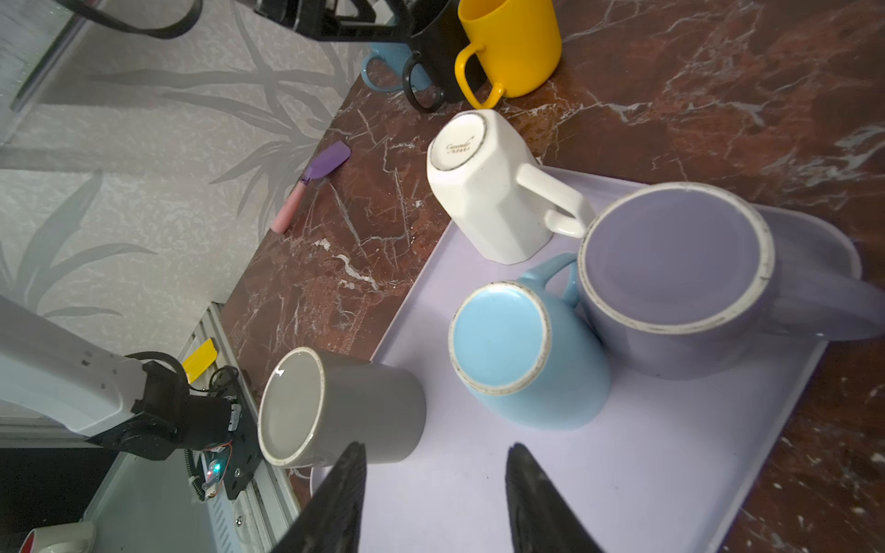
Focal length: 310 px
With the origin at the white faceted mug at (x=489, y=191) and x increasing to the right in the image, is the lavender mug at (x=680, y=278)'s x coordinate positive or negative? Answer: Positive
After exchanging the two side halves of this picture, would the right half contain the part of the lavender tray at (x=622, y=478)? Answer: No
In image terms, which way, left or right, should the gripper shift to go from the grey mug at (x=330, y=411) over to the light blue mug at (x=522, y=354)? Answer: Right
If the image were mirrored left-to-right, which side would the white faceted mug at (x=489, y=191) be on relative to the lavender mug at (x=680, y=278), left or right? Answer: Right
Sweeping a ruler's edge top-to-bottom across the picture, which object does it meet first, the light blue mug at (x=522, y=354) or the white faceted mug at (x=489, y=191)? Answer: The white faceted mug
